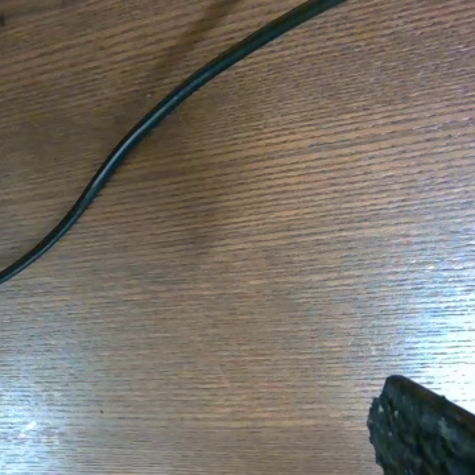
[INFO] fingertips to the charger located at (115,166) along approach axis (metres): 0.090
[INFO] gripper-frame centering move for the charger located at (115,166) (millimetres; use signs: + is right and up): (-24, 26)
